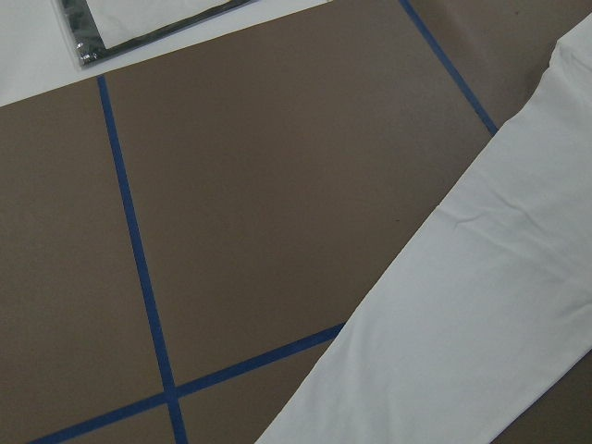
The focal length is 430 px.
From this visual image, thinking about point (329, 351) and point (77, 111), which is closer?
point (329, 351)

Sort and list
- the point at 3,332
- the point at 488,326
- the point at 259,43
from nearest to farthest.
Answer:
1. the point at 488,326
2. the point at 3,332
3. the point at 259,43

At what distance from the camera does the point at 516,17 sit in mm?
536

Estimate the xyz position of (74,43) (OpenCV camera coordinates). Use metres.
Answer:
(-0.364, -0.297, 0.704)

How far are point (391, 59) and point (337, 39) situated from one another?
0.07 metres

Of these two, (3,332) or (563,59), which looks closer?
(3,332)

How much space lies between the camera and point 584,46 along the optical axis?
1.660 ft

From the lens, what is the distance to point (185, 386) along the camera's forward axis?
1.264 ft

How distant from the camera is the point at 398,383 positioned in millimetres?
375

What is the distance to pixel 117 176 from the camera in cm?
47.7

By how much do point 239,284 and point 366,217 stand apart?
0.14 metres

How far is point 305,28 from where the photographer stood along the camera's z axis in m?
0.55

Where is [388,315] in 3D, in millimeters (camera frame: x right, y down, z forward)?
(85, 85, 398)

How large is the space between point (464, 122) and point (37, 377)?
0.50 metres

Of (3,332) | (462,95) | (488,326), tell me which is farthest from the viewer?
(462,95)

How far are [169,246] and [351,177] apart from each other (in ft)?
0.67

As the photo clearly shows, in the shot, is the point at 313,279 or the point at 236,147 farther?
the point at 236,147

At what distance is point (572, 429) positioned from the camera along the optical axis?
352 millimetres

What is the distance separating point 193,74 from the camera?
531mm

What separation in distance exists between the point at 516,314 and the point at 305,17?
1.417ft

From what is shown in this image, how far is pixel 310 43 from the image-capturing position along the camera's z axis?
1.771ft

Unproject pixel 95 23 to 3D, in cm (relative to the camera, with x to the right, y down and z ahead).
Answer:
(-33.6, -33.7, 71.9)

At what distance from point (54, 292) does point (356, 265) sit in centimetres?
30.1
